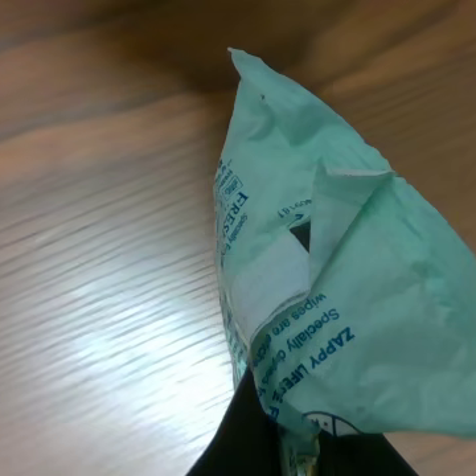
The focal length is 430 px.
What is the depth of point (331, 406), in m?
0.068
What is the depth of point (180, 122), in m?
0.164
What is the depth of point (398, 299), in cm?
7.1
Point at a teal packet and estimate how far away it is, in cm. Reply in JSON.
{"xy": [382, 337], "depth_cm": 6.9}
